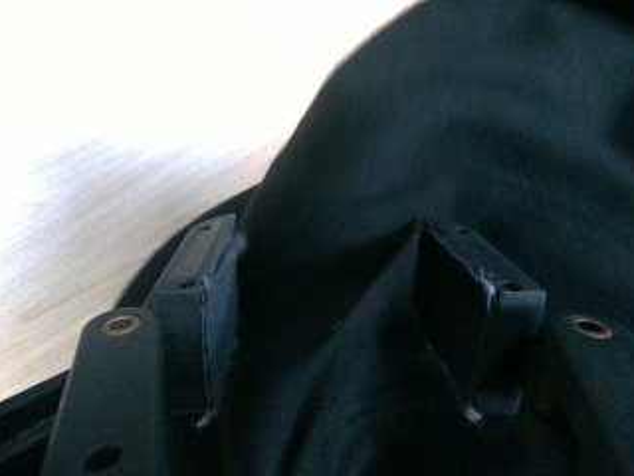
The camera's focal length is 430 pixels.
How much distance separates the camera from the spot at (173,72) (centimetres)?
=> 32.6
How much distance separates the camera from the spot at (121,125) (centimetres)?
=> 30.2
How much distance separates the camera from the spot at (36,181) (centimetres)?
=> 27.4
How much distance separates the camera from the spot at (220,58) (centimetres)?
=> 34.5
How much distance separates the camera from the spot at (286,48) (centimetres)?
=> 37.4
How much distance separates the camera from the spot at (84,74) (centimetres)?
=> 29.6
